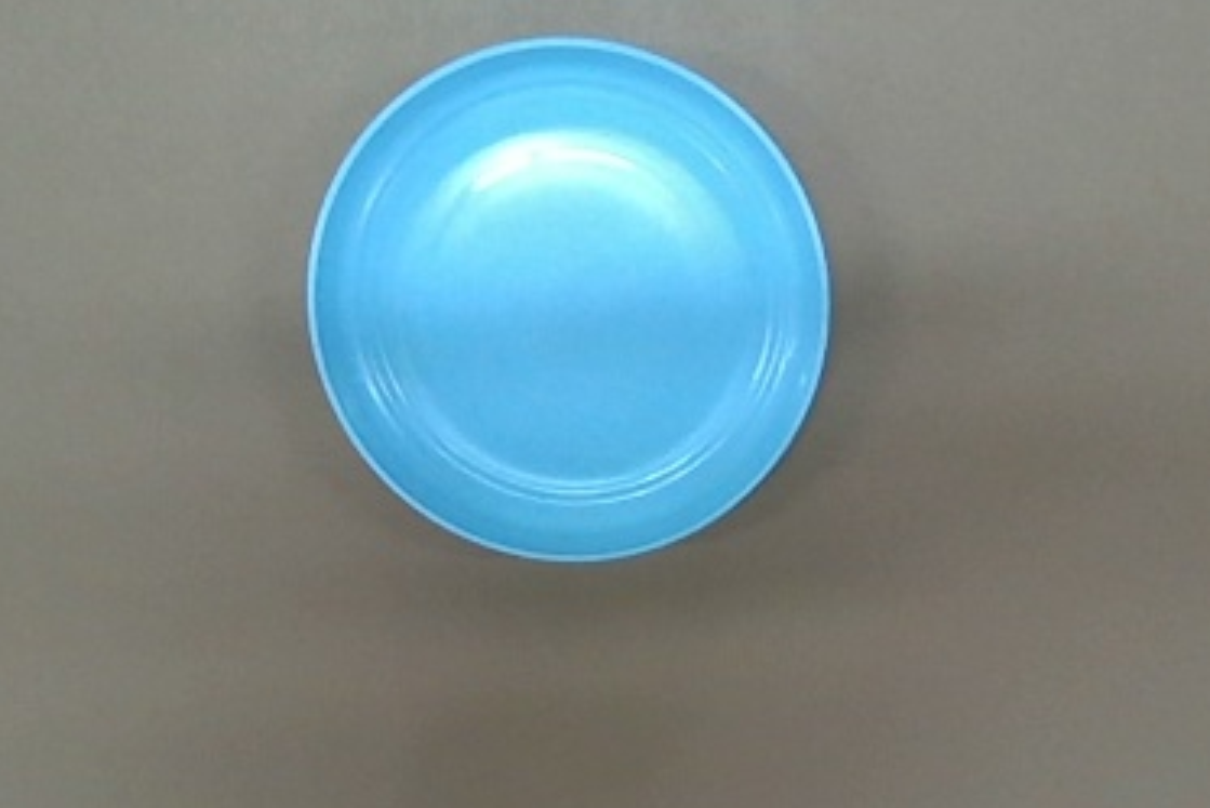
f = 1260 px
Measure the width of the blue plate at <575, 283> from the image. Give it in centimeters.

19.7 cm.

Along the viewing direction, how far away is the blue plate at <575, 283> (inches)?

19.4 in.

